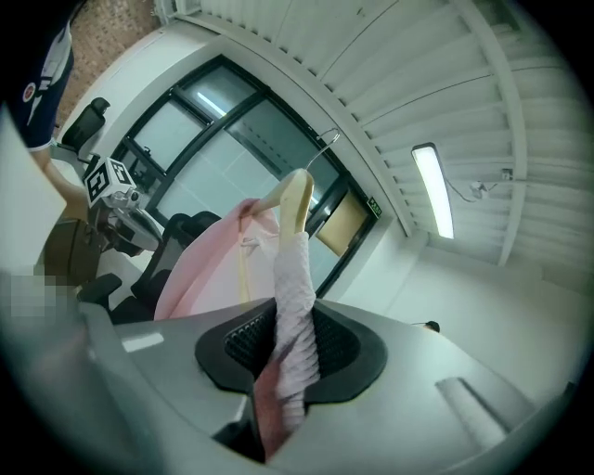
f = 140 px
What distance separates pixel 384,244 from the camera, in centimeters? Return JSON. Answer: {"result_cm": 191.5}
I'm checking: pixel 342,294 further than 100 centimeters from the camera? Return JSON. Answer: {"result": true}
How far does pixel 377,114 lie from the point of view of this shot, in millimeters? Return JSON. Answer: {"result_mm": 1102}
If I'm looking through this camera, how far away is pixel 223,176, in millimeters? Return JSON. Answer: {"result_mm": 1429}
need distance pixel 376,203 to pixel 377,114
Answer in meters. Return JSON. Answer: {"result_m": 1.118}
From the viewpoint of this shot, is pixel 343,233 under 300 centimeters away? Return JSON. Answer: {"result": true}
